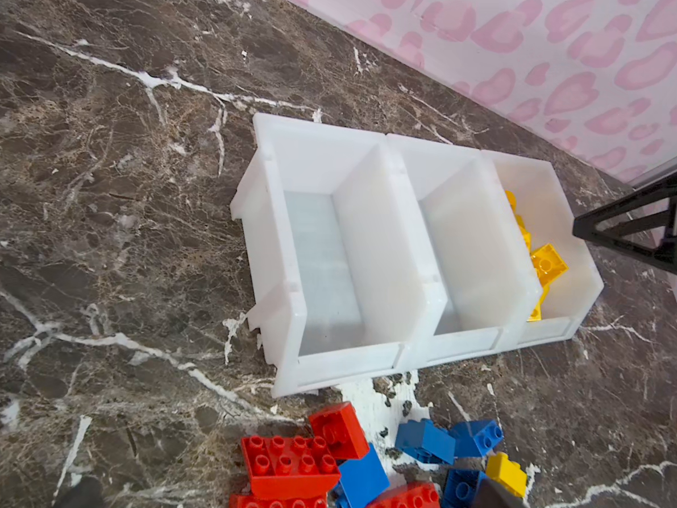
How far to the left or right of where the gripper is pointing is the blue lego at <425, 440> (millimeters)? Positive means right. 107
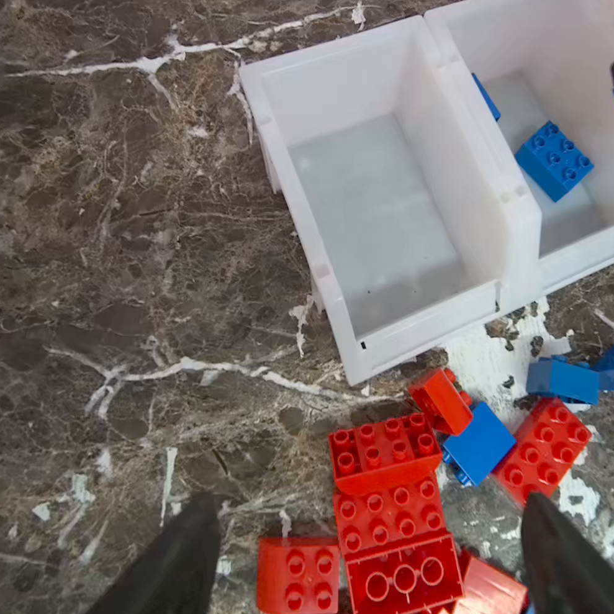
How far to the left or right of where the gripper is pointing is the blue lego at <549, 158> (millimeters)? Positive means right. 134
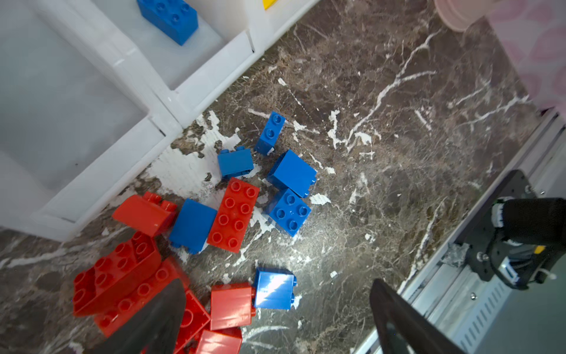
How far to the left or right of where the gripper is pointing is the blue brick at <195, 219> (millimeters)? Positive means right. -76
